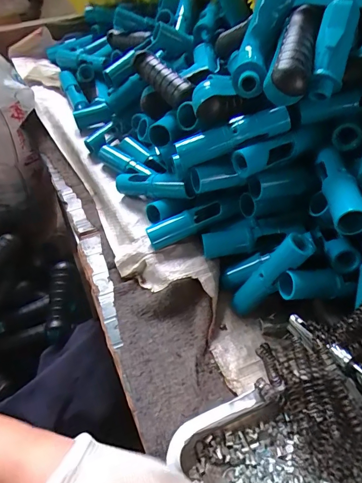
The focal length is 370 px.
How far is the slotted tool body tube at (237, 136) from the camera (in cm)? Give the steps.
Endpoints: (178, 156), (289, 114)
Real span ≈ 12.7 cm
Span in the image = √((289 − 178)² + (156 − 114)²) = 119 px
Depth = focal length × real span / span in the image = 370 × 12.7 / 119 = 39.5 cm
